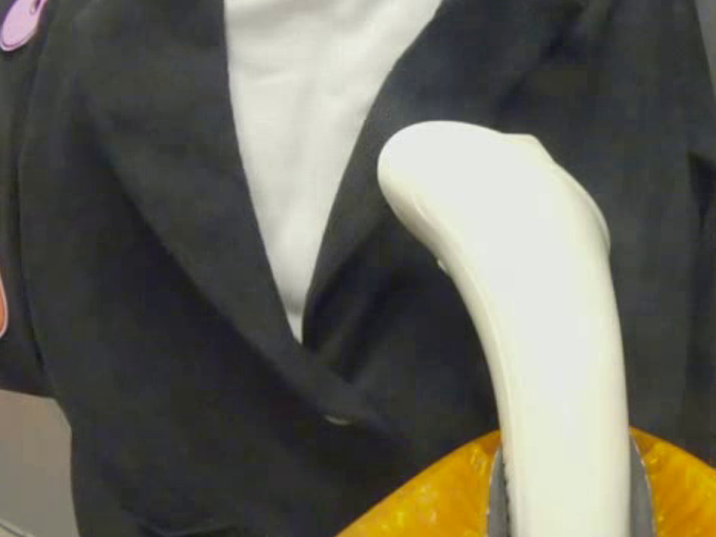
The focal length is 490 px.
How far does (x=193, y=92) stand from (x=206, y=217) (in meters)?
0.060

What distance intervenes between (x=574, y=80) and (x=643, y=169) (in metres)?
0.061

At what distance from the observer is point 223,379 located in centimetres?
21.8

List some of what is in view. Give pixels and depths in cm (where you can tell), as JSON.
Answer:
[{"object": "garment steamer", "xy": [532, 338], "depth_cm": 11.1}, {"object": "white shirt", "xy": [304, 109], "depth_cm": 21.3}, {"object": "jacket", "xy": [193, 290]}]

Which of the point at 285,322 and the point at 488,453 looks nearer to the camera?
the point at 488,453

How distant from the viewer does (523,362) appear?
11.1 centimetres

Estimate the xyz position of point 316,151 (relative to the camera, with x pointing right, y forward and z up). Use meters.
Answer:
(-0.021, 0.213, 0.057)

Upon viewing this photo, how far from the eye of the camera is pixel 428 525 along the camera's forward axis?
9.4cm

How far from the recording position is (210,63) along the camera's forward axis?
194 mm

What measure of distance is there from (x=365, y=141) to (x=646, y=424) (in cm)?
21.5

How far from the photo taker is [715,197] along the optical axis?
21.0 centimetres

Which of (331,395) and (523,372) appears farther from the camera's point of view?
(331,395)

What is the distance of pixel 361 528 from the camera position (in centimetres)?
9.5

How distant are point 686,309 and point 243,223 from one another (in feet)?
0.724

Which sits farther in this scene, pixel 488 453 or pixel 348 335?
pixel 348 335

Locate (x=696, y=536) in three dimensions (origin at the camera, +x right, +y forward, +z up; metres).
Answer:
(0.058, 0.068, -0.065)

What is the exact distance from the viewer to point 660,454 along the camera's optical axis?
0.103 metres

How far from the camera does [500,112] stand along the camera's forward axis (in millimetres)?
200
